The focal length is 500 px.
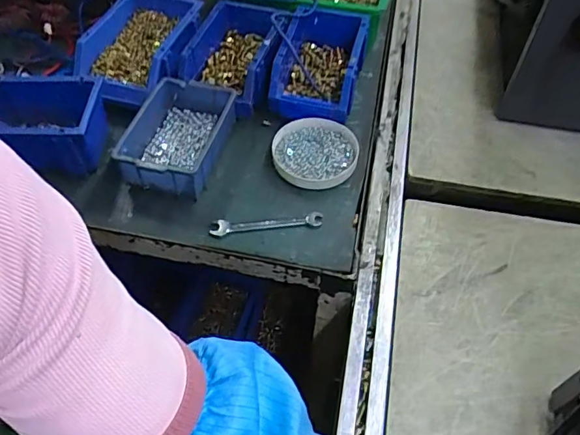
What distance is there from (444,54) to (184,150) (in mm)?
444

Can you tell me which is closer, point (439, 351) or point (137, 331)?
point (137, 331)

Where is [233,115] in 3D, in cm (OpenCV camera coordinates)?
(-7.2, -13.1, 63.8)

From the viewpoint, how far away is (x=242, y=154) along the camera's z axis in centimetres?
60.5

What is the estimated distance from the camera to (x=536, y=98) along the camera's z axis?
634mm

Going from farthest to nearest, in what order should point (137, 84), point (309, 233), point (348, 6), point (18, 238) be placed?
point (348, 6) → point (137, 84) → point (309, 233) → point (18, 238)

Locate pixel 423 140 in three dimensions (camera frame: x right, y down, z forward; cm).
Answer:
(17.8, -10.3, 66.0)

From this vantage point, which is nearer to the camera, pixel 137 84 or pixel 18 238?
pixel 18 238

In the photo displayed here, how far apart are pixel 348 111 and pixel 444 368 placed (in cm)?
33.2

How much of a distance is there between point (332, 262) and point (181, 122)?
27.1cm

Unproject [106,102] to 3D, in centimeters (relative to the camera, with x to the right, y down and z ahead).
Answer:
(-22.6, -14.2, 61.2)

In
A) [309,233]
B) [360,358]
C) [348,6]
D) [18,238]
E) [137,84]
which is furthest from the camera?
[348,6]

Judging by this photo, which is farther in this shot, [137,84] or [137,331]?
[137,84]

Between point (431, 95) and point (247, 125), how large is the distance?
10.97 inches

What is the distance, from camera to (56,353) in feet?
0.644

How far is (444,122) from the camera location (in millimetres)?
668

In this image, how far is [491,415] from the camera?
0.447 m

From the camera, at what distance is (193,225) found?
54.7cm

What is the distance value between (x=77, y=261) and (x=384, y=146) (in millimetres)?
518

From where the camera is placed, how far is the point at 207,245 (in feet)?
1.752

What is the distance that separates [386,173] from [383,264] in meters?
0.138

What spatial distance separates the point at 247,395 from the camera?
0.839 ft

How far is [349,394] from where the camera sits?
0.459 metres
